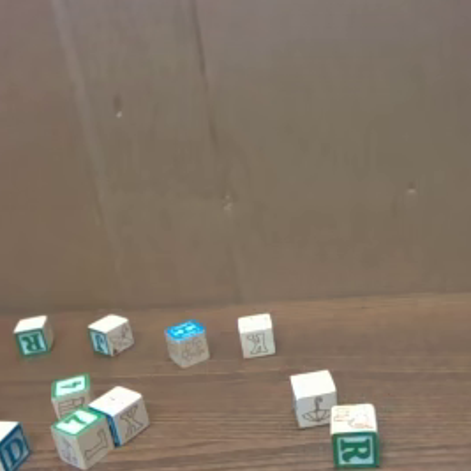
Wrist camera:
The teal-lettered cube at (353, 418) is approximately 1.2 in in width.
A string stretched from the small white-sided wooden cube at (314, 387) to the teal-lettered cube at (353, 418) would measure 2.0 in.
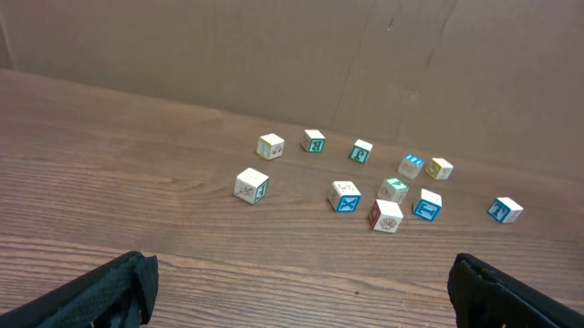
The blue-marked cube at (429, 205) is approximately 1.3 in in width.
